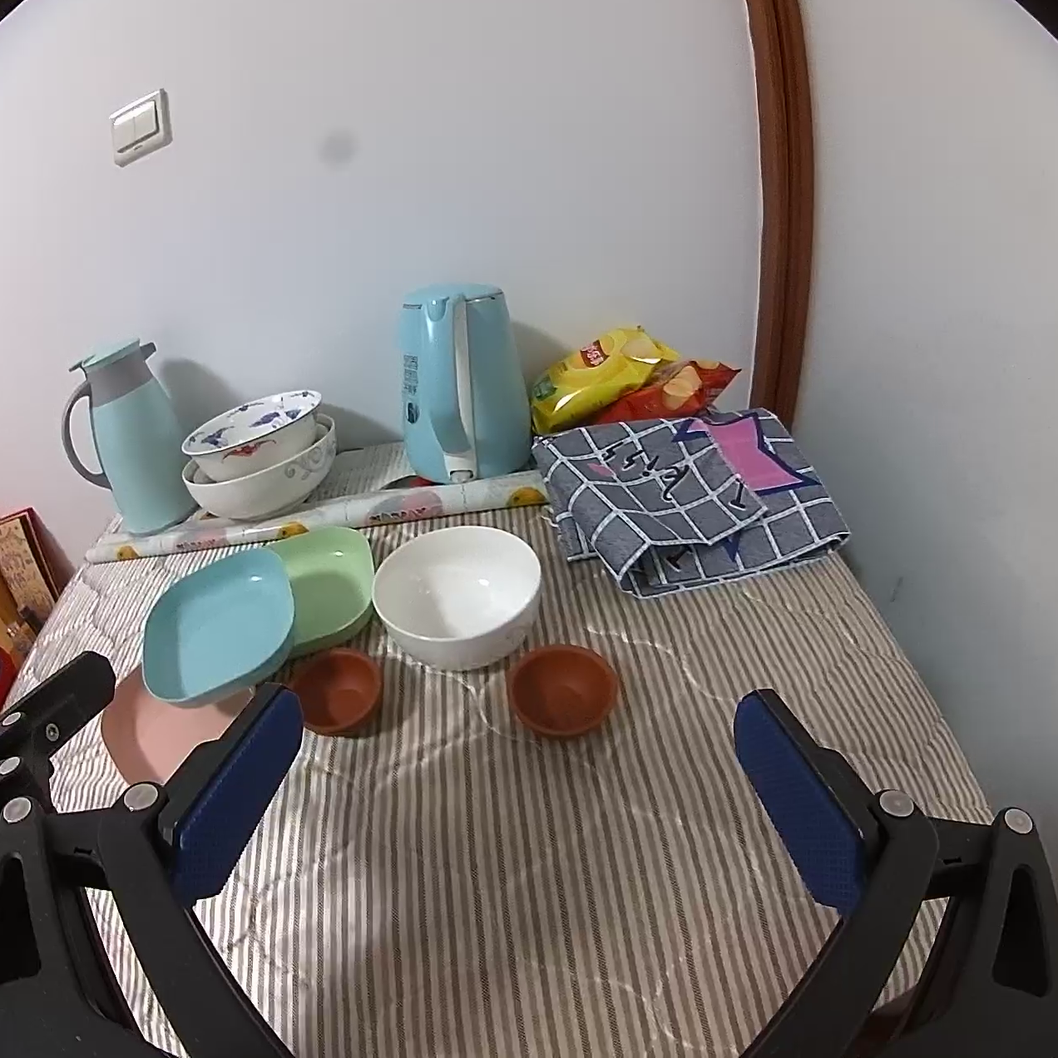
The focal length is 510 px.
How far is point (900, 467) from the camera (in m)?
0.447
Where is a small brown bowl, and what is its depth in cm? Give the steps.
Pixel: (561, 688)
Edges: (508, 691), (617, 691)
Apparent span = 617 - 508 = 109 px
Physical span ~ 7.1 cm
Depth = focal length * physical span / apparent span = 510 * 7.1 / 109 = 33.2 cm
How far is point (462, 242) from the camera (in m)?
0.532
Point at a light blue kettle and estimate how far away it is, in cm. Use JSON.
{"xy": [465, 391], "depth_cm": 47.4}
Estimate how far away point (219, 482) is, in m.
0.458
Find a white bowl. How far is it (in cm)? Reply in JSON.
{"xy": [456, 598], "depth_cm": 40.5}
